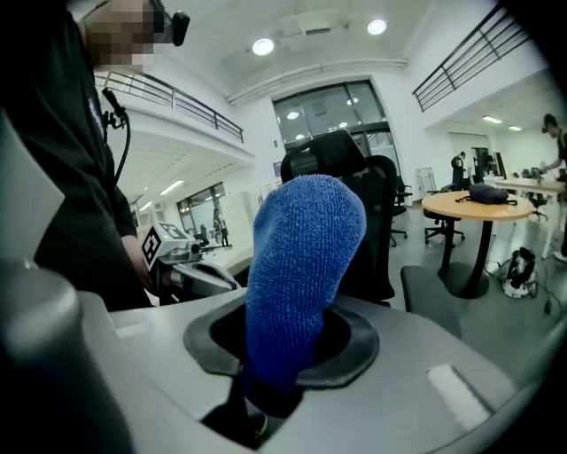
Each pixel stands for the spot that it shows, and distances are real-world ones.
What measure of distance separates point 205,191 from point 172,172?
2357 millimetres

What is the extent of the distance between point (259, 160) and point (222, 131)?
142.1 cm

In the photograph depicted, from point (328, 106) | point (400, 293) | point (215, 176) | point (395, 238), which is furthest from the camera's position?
point (215, 176)

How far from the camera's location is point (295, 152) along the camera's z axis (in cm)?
53.5

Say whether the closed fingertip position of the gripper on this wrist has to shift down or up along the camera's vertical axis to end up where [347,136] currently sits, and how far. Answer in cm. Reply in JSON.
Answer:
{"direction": "up", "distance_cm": 34.2}

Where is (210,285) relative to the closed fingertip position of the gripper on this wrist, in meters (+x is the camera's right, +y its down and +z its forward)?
(-0.107, 0.045, 0.076)

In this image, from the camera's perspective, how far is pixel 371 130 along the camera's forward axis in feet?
10.694

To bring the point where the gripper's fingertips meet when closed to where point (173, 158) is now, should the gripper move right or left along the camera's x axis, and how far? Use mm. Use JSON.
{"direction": "left", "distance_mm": 2577}

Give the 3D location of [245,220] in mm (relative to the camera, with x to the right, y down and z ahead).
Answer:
(-1206, -55, 4202)

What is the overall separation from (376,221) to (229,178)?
4899mm

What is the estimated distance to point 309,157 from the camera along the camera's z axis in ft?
1.666

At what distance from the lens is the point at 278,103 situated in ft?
12.245

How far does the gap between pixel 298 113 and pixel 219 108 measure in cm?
247.0

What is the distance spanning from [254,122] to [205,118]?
1.892 meters

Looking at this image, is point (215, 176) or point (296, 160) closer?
point (296, 160)

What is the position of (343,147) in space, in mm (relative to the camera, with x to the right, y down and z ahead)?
(208, -259, 409)

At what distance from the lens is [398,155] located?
311.4 centimetres

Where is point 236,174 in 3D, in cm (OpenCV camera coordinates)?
(-160.9, -165.4, 436.0)

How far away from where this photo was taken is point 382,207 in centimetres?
38.9

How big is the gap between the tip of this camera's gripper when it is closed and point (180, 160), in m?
3.871

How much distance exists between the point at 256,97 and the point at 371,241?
5440mm

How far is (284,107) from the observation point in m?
3.736

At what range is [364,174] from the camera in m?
0.415

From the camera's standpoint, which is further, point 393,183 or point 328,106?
point 328,106

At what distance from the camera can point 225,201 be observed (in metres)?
4.202

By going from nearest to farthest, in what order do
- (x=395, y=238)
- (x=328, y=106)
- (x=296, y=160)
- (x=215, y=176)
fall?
(x=296, y=160) → (x=395, y=238) → (x=328, y=106) → (x=215, y=176)

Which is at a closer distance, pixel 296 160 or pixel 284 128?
pixel 296 160
